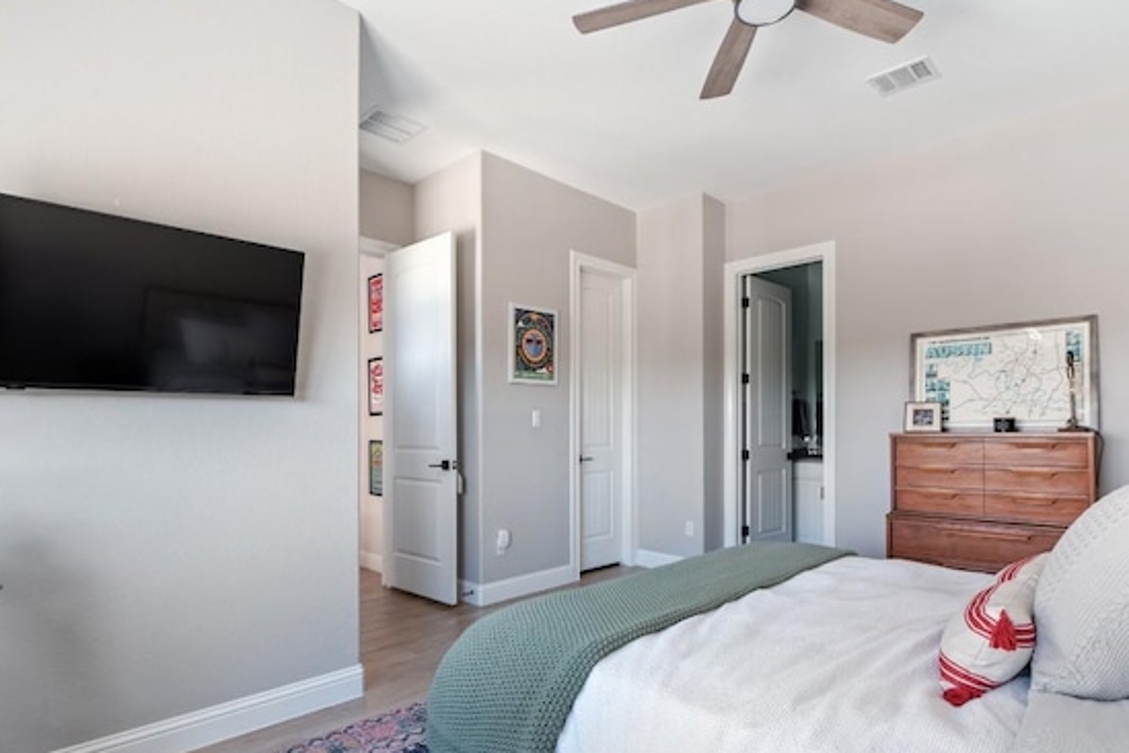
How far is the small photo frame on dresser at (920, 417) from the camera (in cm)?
363.7
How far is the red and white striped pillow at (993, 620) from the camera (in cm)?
123.6
